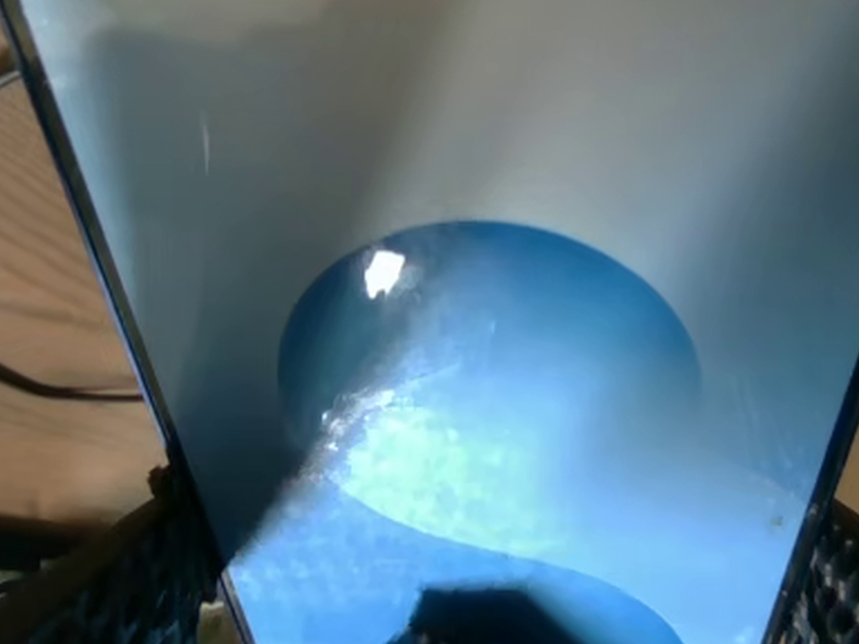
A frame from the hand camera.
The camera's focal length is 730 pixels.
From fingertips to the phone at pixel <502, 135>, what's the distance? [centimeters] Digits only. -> 5.6
